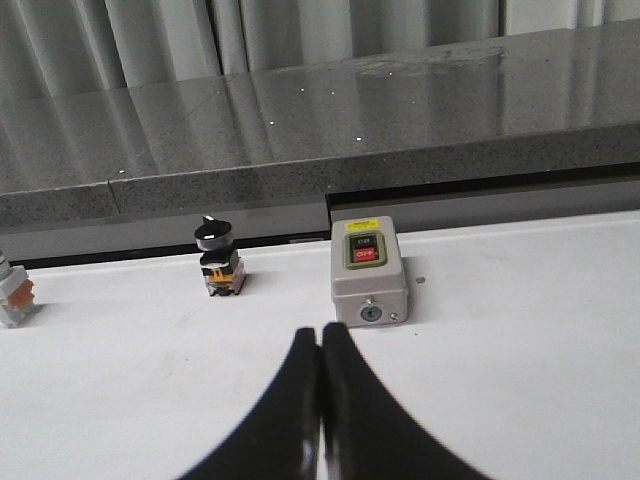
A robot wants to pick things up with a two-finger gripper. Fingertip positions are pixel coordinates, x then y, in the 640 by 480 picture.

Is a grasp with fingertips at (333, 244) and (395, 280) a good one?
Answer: No

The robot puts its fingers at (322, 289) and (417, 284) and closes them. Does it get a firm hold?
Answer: Yes

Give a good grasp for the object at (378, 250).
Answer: [[322, 278], [413, 270]]

